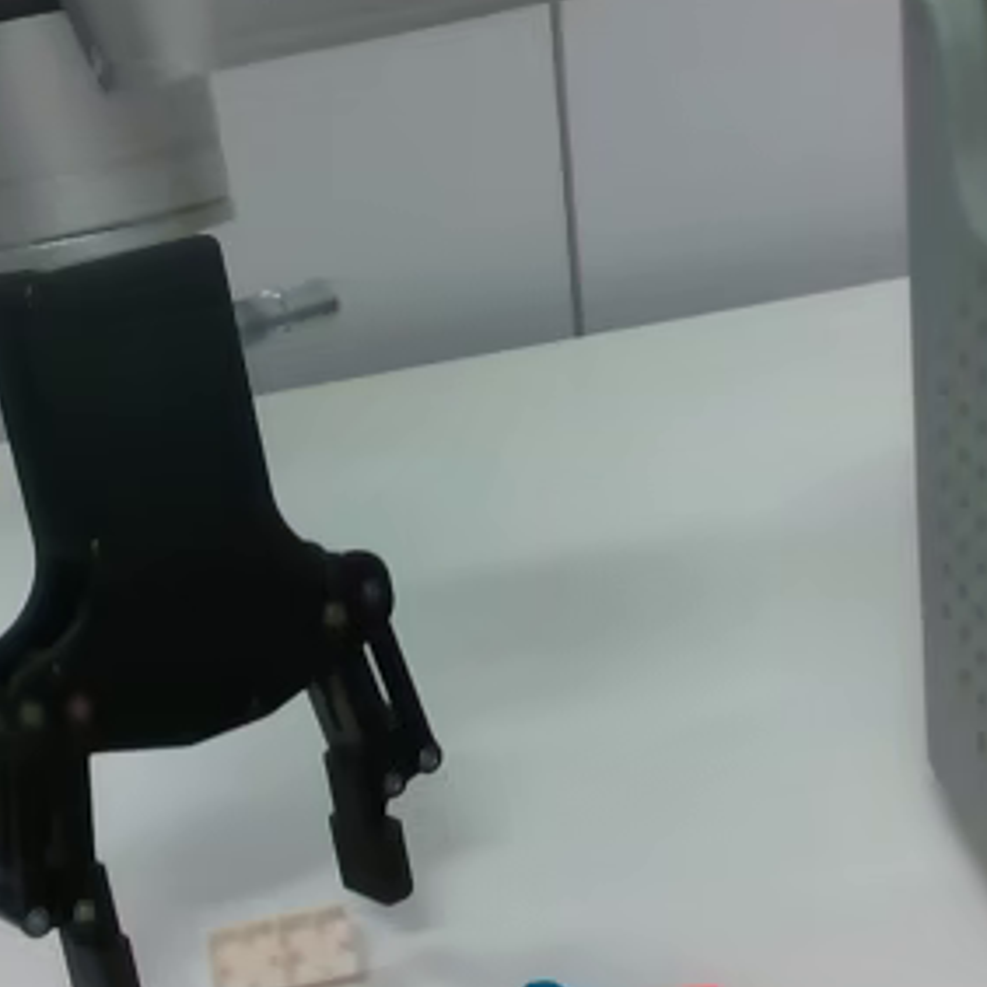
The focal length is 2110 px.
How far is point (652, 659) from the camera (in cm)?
56.5
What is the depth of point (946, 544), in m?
0.44
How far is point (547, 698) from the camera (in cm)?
55.4
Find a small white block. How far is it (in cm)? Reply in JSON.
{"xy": [281, 957], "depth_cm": 46.6}
